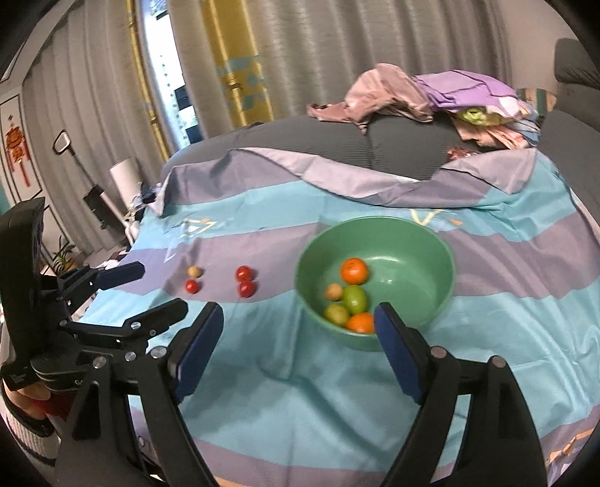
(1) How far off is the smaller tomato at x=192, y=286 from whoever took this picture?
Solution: 39.7 cm, roughly.
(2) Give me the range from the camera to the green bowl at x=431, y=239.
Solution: Close to 28.3 cm.
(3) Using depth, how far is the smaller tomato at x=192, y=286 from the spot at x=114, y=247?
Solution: 190.5 cm
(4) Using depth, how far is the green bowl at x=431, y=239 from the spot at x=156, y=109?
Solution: That's roughly 130.3 cm.
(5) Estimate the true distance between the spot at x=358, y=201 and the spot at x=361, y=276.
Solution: Just about 24.9 cm.
